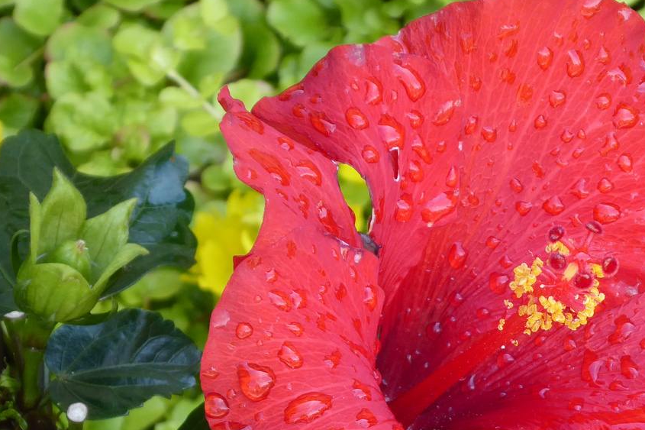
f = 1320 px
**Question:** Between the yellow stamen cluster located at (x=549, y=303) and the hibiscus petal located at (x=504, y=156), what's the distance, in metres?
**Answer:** 0.029

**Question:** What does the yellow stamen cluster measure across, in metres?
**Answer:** 0.019

